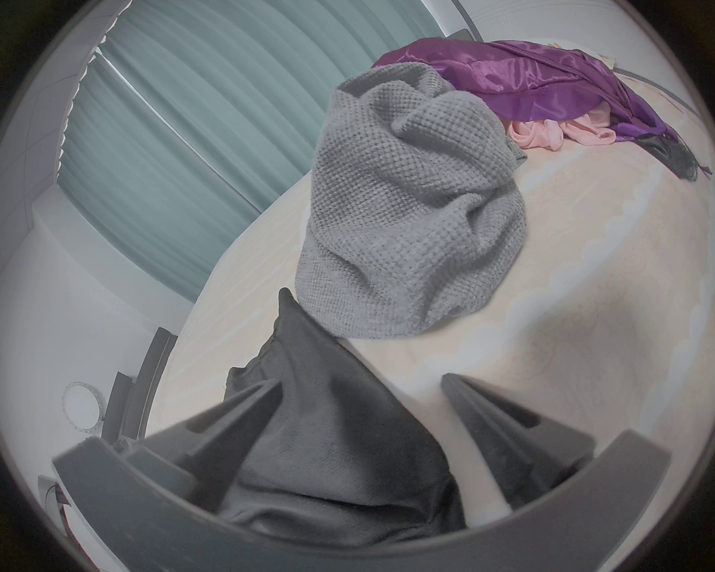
**Of the two, the surface at <434, 349> and the surface at <384, 455>, which is closest to the camera? Return JSON.**
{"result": "surface at <384, 455>"}

**Which of the two, the surface at <332, 314> or the surface at <237, 180>, is further from the camera? Return JSON.**
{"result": "surface at <237, 180>"}

**Is the surface at <381, 251> nearer than 190 mm to the camera or not? Return JSON.**
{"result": true}

**How far apart are the surface at <384, 455> and the surface at <329, 159> in real space, point to point, in millimetres? Return JSON.**
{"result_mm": 143}

**If I'm looking through this camera, how far away is the surface at <329, 159>, in millimetres? Return JSON.**
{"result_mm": 92}

**I want to know how far the surface at <381, 251> is from the surface at <434, 349>. In millimetres, please. Return JSON.**
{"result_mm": 57}

**Say the depth of the surface at <388, 333>. In millimetres, please. Return JSON.**
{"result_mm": 86}

